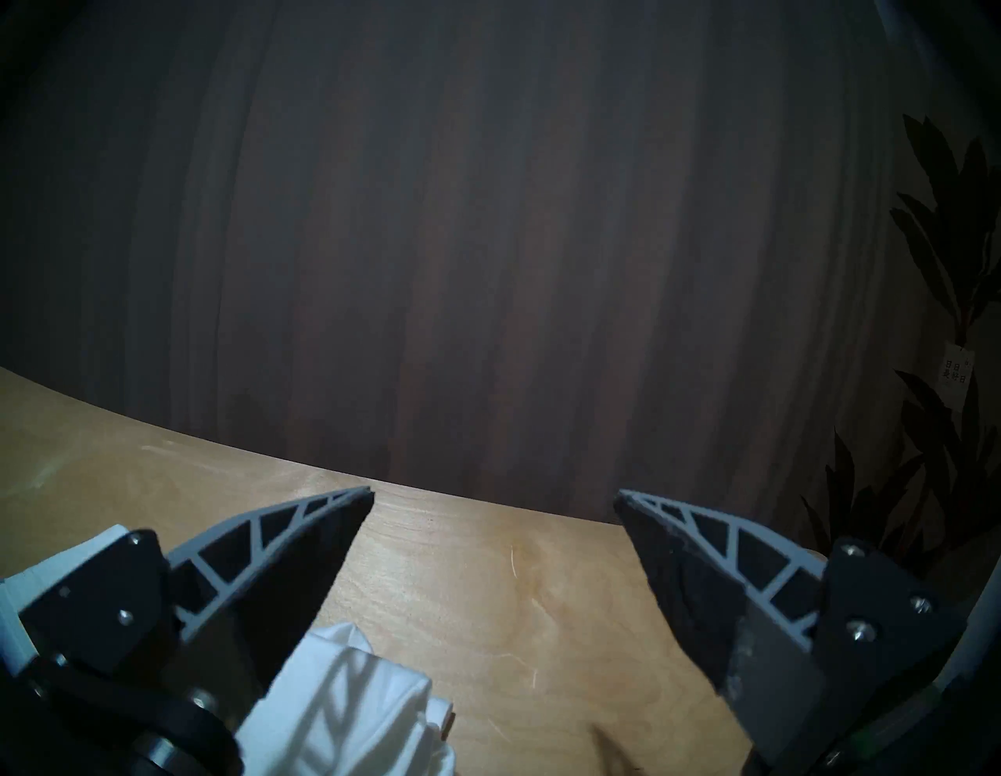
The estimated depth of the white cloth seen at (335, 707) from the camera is 98 millimeters.
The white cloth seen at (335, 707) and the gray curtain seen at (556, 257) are 797 millimeters apart.
